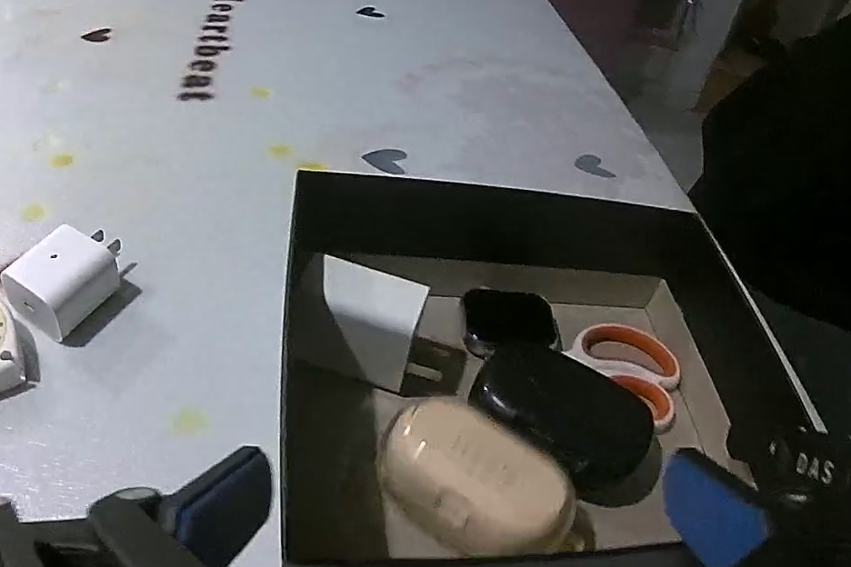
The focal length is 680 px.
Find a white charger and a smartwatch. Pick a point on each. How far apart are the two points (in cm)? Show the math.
White charger: at (374, 323), depth ~ 26.0 cm
Smartwatch: at (509, 318), depth ~ 32.1 cm
Offset across the image ~ 5.6 cm
Depth offset = 32.1 - 26.0 = 6.1 cm
Distance = sqrt(offset across the image**2 + depth offset**2) = sqrt(5.6**2 + 6.1**2) = 8.3 cm
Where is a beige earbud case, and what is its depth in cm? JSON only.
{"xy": [470, 477], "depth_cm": 22.2}
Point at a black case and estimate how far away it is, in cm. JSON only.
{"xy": [561, 421], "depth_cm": 26.1}
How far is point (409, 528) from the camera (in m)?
0.243
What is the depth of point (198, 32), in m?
0.498
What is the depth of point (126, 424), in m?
0.246
